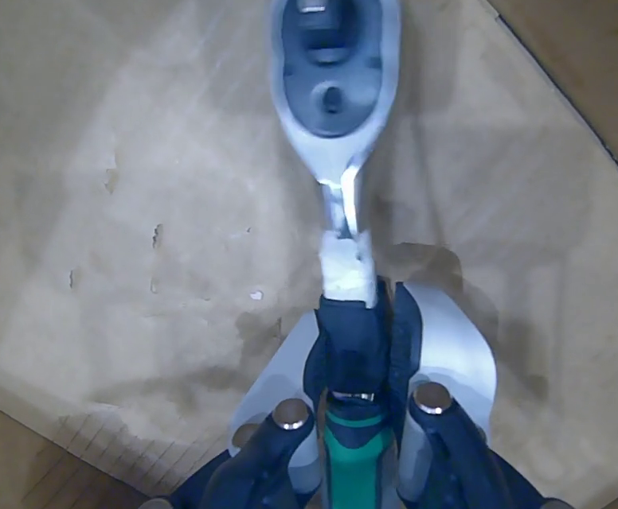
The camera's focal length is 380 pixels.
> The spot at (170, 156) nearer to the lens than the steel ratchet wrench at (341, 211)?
no
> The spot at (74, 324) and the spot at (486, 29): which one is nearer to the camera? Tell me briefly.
The spot at (486, 29).
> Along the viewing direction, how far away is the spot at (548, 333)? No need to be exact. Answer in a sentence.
It's roughly 13cm from the lens.
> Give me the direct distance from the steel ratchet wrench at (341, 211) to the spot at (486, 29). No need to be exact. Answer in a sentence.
It's about 7cm.
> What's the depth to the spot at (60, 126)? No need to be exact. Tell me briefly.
Around 13cm.
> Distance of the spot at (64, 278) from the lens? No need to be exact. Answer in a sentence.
The depth is 15cm.
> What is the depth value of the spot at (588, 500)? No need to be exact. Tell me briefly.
Roughly 15cm from the viewpoint.
